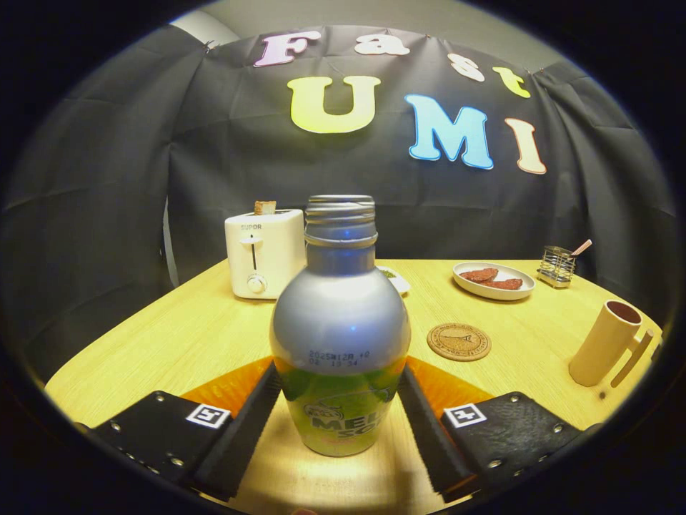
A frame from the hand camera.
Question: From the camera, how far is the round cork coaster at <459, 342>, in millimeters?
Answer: 273

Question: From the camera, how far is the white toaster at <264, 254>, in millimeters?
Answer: 373

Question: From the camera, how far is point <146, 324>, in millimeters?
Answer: 293

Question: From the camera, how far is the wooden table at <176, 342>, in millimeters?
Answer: 262

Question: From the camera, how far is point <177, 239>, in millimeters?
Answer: 713

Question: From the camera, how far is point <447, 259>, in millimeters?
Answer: 731

